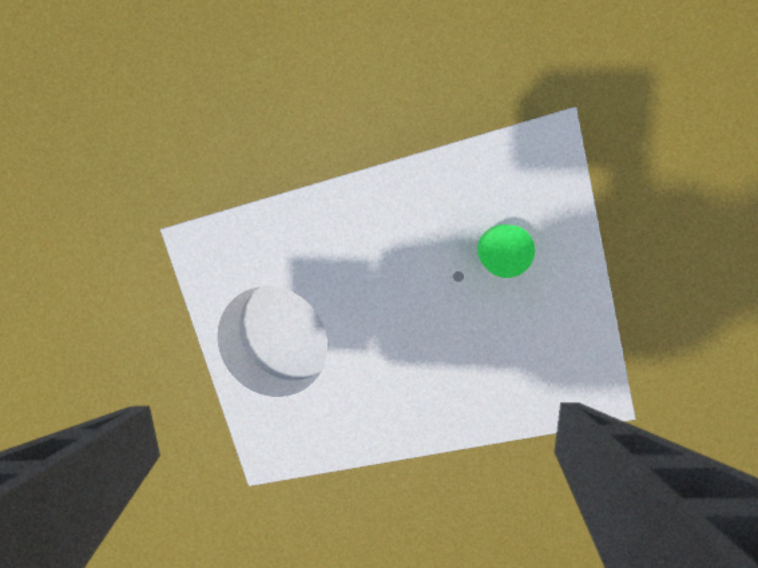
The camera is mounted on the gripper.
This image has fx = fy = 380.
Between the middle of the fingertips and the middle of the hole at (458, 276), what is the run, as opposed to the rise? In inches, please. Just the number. 1.5
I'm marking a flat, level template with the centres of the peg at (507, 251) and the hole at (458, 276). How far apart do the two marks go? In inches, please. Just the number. 0.8
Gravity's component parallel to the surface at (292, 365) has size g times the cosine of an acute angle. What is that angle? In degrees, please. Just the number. 90
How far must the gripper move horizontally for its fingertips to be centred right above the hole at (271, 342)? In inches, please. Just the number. 2.1
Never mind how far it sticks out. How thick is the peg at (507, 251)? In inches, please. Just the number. 0.7
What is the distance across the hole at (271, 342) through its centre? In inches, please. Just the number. 2.0
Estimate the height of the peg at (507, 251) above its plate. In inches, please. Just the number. 0.6
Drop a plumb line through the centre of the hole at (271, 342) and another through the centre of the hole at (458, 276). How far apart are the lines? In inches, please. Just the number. 3.3
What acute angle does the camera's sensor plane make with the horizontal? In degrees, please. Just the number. 14
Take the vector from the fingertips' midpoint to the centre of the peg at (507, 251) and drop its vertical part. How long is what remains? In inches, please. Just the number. 2.2
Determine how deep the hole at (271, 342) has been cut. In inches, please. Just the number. 0.7
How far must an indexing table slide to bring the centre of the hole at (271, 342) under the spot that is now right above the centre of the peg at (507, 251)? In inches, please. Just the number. 4.1
